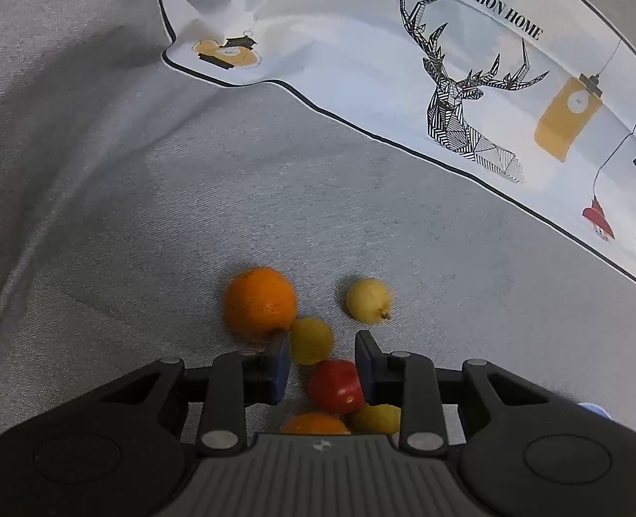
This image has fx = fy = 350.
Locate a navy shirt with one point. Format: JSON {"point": null}
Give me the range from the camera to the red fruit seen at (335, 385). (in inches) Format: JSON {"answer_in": 6.5}
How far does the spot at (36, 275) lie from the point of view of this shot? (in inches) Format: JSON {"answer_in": 6.2}
